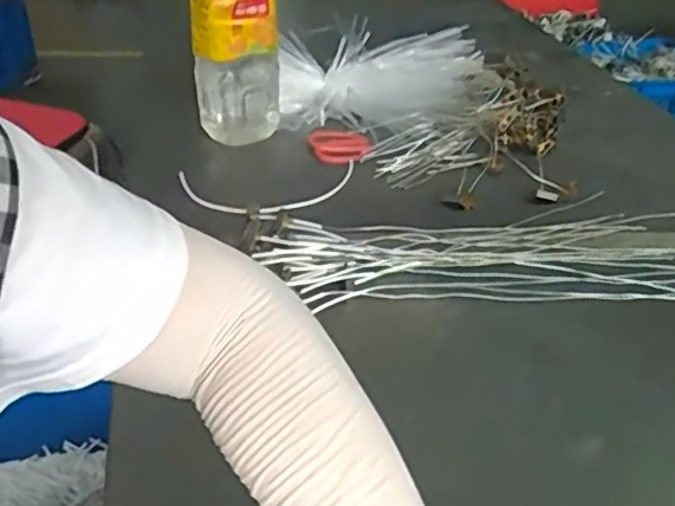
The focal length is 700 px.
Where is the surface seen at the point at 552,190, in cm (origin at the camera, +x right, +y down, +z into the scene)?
(31.3, -9.0, 99.3)

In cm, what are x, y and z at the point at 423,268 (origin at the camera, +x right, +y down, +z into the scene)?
(9.8, 1.8, 78.7)

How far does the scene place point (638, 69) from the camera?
6.845 feet

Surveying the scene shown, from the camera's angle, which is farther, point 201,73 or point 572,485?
point 201,73

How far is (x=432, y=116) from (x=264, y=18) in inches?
11.95

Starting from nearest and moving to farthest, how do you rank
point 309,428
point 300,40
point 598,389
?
1. point 309,428
2. point 598,389
3. point 300,40

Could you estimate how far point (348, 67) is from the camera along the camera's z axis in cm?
116.7

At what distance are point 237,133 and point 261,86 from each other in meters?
0.082

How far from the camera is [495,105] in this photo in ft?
3.553

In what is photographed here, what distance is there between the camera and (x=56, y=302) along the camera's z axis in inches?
10.95

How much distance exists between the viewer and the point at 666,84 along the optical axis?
196.0cm

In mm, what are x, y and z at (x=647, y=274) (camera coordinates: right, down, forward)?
(383, 27, 834)

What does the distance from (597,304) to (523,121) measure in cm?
41.1

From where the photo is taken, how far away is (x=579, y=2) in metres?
2.487

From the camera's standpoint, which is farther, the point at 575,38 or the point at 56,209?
the point at 575,38

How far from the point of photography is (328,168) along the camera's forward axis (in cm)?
109.2

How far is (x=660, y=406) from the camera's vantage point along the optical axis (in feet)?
2.132

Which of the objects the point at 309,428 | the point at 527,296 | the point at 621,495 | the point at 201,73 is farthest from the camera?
the point at 201,73

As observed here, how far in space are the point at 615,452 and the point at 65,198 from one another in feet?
1.727

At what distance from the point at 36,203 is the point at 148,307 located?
0.195ft

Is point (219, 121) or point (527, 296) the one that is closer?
point (527, 296)

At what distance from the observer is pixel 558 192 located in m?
0.994

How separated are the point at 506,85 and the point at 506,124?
0.216 ft
